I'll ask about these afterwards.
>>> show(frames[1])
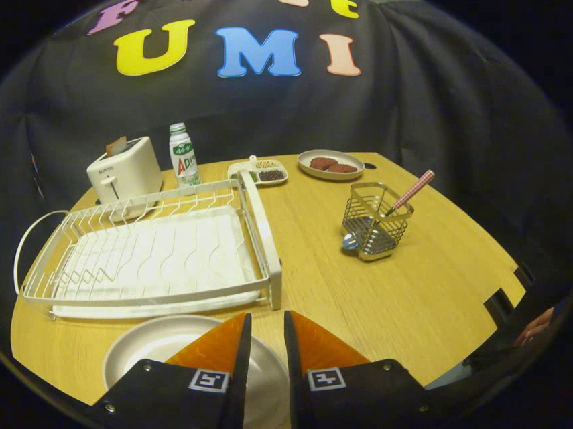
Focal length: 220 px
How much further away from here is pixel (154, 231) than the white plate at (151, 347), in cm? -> Close to 20.0cm.
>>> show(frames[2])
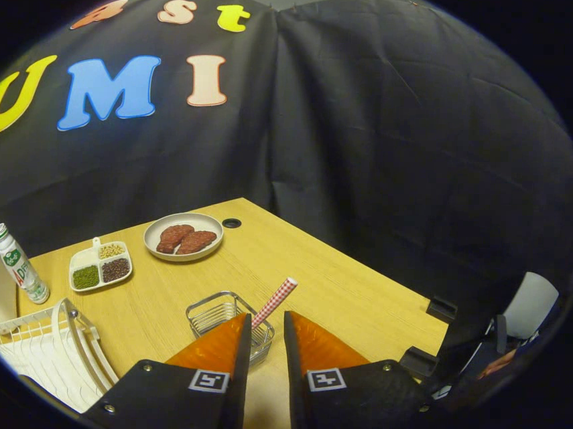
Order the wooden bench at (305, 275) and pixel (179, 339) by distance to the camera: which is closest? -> Pixel (179, 339), by the look of it.
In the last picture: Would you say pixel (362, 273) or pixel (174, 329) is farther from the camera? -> Pixel (362, 273) is further away.
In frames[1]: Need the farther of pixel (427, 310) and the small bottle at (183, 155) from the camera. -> The small bottle at (183, 155), I'd say.
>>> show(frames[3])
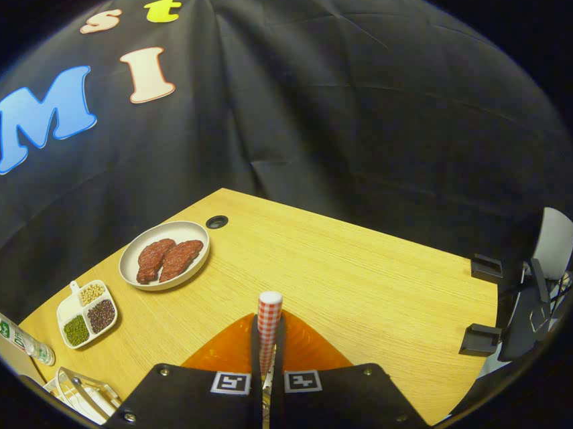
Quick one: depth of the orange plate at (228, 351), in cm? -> Approximately 8.4cm.
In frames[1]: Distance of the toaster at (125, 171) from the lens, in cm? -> 33.9cm.
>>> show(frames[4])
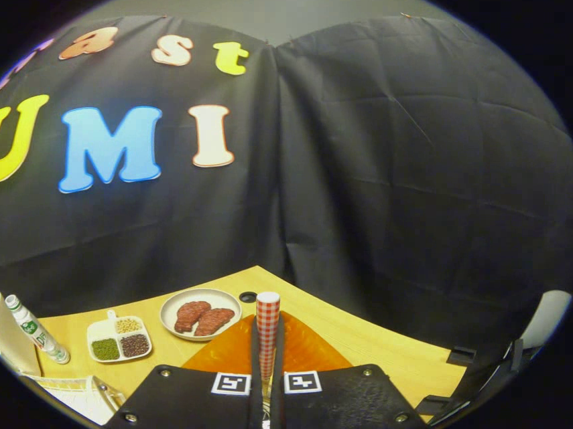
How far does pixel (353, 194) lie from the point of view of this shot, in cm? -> 78.1cm, roughly.
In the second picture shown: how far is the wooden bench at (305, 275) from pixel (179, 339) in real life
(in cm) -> I'd say 26.9cm.
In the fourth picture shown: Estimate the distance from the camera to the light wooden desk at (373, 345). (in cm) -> Around 34.0cm.
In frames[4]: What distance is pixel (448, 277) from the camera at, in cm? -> Pixel (448, 277) sits about 54.1cm away.
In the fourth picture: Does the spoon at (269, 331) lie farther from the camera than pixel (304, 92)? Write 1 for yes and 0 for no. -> 0
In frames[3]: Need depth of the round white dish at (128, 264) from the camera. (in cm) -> 33.1cm, roughly.
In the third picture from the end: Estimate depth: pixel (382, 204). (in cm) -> 72.9cm.
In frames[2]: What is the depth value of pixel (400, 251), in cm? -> It's roughly 72.1cm from the lens.
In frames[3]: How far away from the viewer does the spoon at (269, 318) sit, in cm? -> It's roughly 10.6cm from the lens.
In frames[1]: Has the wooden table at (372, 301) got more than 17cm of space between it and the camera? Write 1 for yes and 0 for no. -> 1
